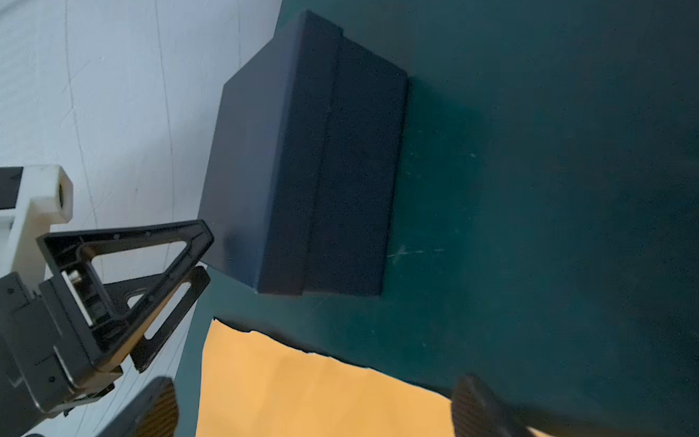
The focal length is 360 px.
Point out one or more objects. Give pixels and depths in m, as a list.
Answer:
- gift box (284, 161): 0.171 m

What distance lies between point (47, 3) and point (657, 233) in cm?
51.0

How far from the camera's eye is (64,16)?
336 mm

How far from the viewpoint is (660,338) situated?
120 millimetres

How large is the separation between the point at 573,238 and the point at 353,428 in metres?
0.144

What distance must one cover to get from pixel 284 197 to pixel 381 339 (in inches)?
3.60

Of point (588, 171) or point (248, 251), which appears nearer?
point (588, 171)

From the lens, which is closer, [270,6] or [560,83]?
[560,83]

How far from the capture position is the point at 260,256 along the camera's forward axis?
16.6 centimetres

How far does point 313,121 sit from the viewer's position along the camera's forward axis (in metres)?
0.180

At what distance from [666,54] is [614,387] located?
0.103m

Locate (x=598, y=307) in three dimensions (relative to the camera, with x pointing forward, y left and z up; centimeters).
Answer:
(13.3, -8.1, -2.7)

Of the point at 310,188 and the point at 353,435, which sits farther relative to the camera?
the point at 353,435

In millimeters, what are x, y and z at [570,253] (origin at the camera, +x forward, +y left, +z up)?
(142, -78, -11)

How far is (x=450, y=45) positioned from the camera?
0.205m

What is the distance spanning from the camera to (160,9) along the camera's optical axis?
1.249 feet

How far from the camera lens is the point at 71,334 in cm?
14.8

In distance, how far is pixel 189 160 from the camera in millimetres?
441
